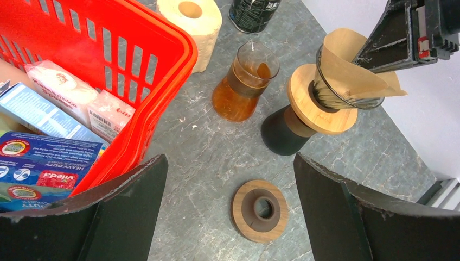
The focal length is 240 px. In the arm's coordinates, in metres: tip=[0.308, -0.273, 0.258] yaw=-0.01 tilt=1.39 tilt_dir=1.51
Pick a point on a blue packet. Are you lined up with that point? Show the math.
Blue packet: at (43, 163)
Going straight down, the gripper lands at: (184, 217)
Offset right in the image ≈ -0.149 m
Offset up in the image ≈ 0.023 m
Image right, in the arm's axes = (cos(yaw), sin(yaw)) = (cos(-0.01), sin(-0.01)) = (1.000, -0.010)
Image up, in the arm's axes = (-sin(yaw), cos(yaw)) = (0.010, 1.000)
Move = offset right * image right + offset up * image up = -0.149 * (1.000, -0.010) + 0.023 * (0.010, 1.000) = (-0.149, 0.024) m
New position = tip + move = (0.308, -0.273) + (-0.149, 0.024) = (0.159, -0.249) m
Distance to move = sqrt((-0.149)^2 + 0.024^2) = 0.151 m
Lined up (within 0.02 m)? 0.151 >= 0.02, so no
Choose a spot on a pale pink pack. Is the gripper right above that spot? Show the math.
Pale pink pack: at (111, 111)
Going straight down, the gripper lands at: (184, 217)
Offset right in the image ≈ -0.106 m
Offset up in the image ≈ 0.090 m
Image right, in the arm's axes = (cos(yaw), sin(yaw)) = (cos(-0.01), sin(-0.01)) = (1.000, -0.010)
Image up, in the arm's axes = (-sin(yaw), cos(yaw)) = (0.010, 1.000)
Move = offset right * image right + offset up * image up = -0.106 * (1.000, -0.010) + 0.090 * (0.010, 1.000) = (-0.105, 0.091) m
New position = tip + move = (0.308, -0.273) + (-0.105, 0.091) = (0.203, -0.182) m
Distance to move = sqrt((-0.105)^2 + 0.091^2) = 0.139 m
Lined up (within 0.02 m)? 0.139 >= 0.02, so no
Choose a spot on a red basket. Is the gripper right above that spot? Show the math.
Red basket: at (163, 49)
Going straight down, the gripper lands at: (184, 217)
Offset right in the image ≈ -0.055 m
Offset up in the image ≈ 0.098 m
Image right, in the arm's axes = (cos(yaw), sin(yaw)) = (cos(-0.01), sin(-0.01)) = (1.000, -0.010)
Image up, in the arm's axes = (-sin(yaw), cos(yaw)) = (0.010, 1.000)
Move = offset right * image right + offset up * image up = -0.055 * (1.000, -0.010) + 0.098 * (0.010, 1.000) = (-0.054, 0.099) m
New position = tip + move = (0.308, -0.273) + (-0.054, 0.099) = (0.254, -0.174) m
Distance to move = sqrt((-0.054)^2 + 0.099^2) = 0.113 m
Lined up (within 0.02 m)? 0.113 >= 0.02, so no
